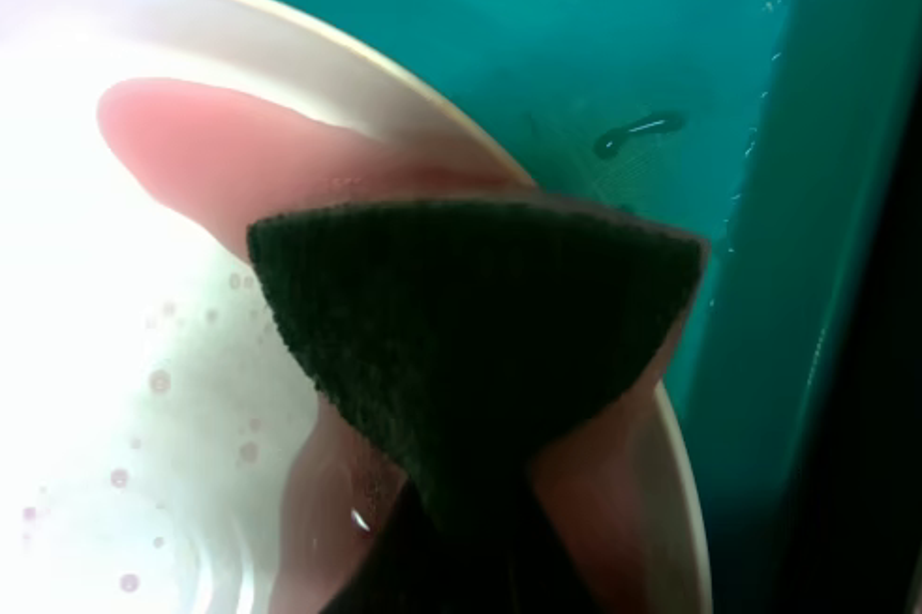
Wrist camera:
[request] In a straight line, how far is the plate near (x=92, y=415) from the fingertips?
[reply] Approx. 6.1 cm
